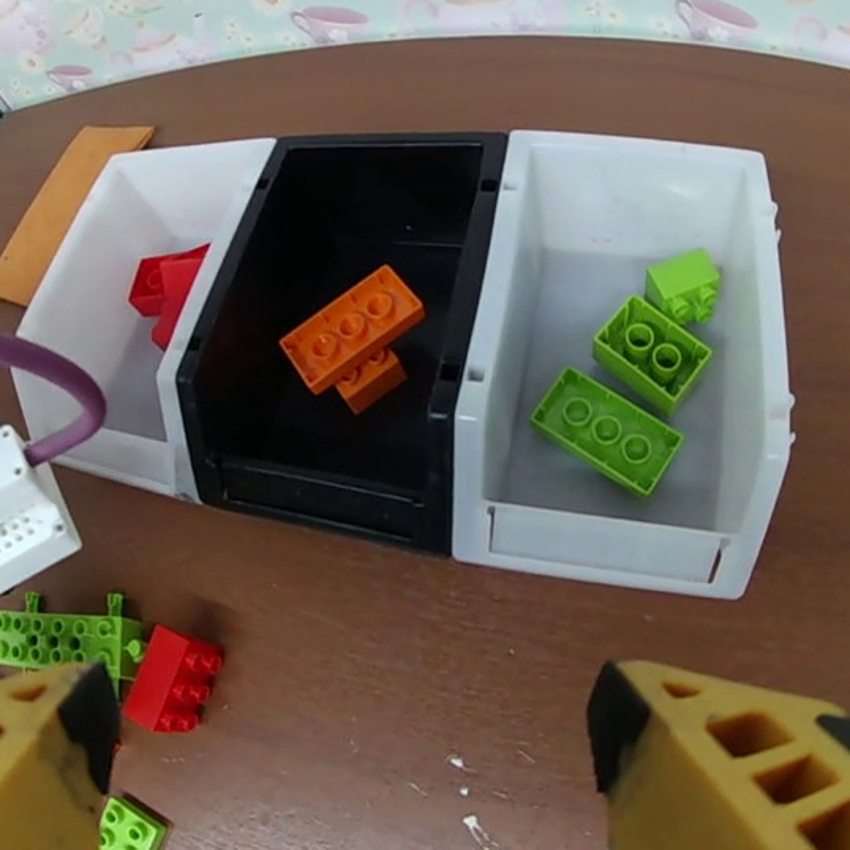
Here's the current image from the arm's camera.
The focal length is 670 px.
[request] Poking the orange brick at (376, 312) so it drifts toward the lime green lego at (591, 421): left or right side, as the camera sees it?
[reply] left
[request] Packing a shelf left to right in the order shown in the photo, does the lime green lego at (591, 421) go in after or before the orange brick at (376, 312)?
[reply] after
